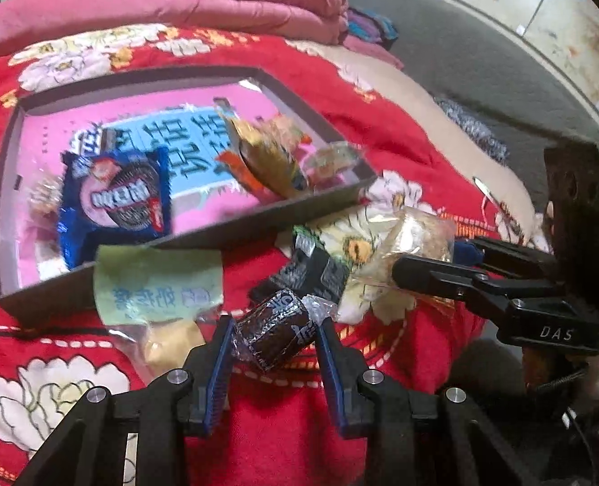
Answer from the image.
Let me know whether the spot at pixel 495,208 is farther from the camera than 90 cm. No.
What's the distance to the spot at pixel 442,372 from the camera position, in cm? Digits only. 19.3
I need to know: is the spot at pixel 413,31 nearer the camera than the spot at pixel 159,228 is? No.
Distance of the spot at pixel 380,160 from the lens, in cm? Digits only. 34.7
Give me the depth of the spot at pixel 359,74. Use cm. Digits only. 67.9
depth of the spot at pixel 407,402
Use cm. Digits only. 6.7
